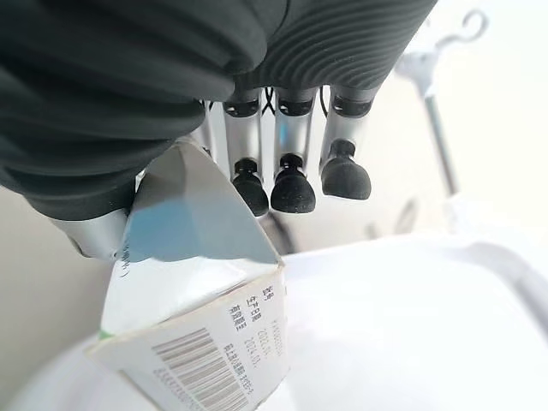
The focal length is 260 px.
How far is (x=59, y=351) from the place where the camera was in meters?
0.526

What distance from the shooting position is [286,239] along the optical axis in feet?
1.943

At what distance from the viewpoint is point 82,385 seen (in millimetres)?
349

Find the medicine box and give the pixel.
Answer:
(195, 329)
